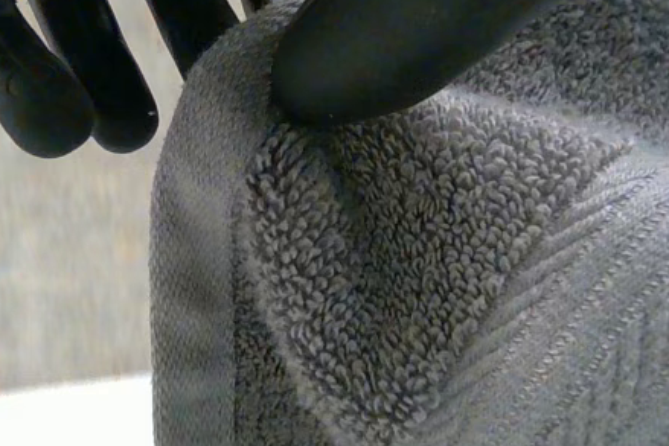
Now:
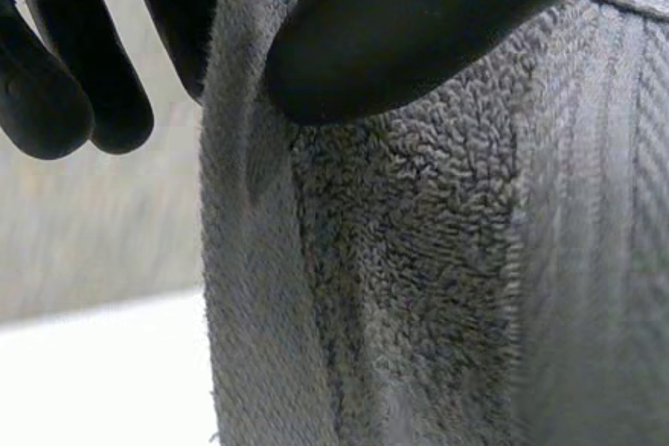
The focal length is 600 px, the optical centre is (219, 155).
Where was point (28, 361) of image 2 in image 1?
[112, 412]
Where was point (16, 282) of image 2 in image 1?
[109, 341]
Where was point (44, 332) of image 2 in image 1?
[131, 387]
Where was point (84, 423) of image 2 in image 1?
out of view
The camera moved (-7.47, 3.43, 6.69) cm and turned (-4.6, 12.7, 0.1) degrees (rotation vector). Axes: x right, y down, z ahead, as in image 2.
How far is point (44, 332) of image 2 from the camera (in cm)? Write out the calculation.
Same point in image 1: (131, 387)
Lens distortion: small
Without the rotation = (131, 387) rotated by (4.6, -12.7, -0.1) degrees = (-7, 345)
Parallax in x = -7 - 44 = -51 px
Pixels from centre = -7 - 219 = -226 px
Depth = (focal length · move right - pixels from centre · move ahead) / parallax = (600 · (-7.47) - (-226) · 6.69) / (-51) = (-4482 - (-1511.94)) / (-51) = -2970.06 / (-51) = 58.2 cm
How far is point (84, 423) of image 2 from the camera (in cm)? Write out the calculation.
Same point in image 1: out of view, so can't triangulate
Depth ≈ 43.0 cm
